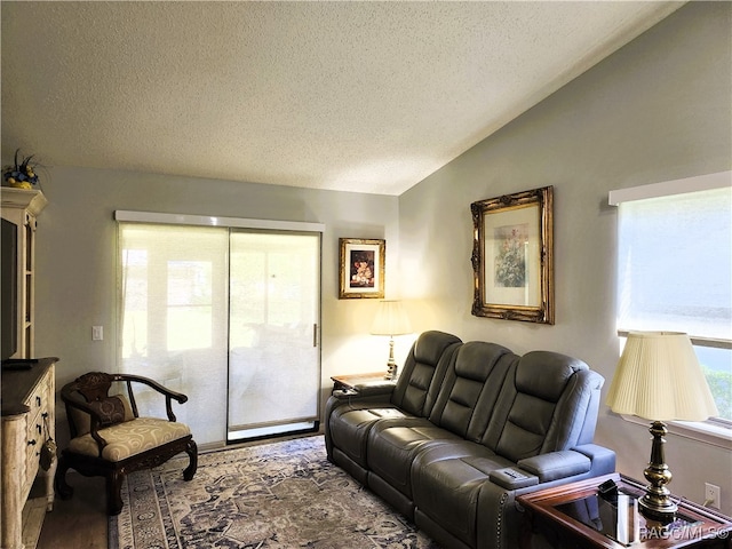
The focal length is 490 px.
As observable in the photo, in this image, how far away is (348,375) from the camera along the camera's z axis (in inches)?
186

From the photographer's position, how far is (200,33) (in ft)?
8.07

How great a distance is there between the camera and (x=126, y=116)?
10.4ft

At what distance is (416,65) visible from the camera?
2869 mm

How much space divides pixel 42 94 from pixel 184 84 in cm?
83

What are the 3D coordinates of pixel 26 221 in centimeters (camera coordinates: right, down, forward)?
(-223, -35, 323)

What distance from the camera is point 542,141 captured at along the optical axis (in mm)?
3420

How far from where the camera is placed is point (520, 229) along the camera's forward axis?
3578 mm

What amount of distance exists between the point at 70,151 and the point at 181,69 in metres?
1.39

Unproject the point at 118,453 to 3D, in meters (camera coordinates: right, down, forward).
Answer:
(-1.55, 1.12, 3.07)

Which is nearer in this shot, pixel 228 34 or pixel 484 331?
pixel 228 34

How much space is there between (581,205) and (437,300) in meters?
1.70

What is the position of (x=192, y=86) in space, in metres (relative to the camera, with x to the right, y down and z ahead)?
(-1.03, -1.11, 2.90)

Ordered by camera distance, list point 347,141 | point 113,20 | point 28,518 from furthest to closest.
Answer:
point 347,141, point 28,518, point 113,20

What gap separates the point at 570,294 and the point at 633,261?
461 mm

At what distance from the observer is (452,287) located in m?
4.32

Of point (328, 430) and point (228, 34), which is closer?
point (228, 34)

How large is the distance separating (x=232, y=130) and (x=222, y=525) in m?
2.57

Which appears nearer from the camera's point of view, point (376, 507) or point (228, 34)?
point (228, 34)

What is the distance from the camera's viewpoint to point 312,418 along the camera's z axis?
4.68 metres

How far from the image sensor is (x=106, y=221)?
12.6 feet

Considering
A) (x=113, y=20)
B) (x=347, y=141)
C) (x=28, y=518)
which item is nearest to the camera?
(x=113, y=20)

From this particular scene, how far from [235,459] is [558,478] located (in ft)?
8.69
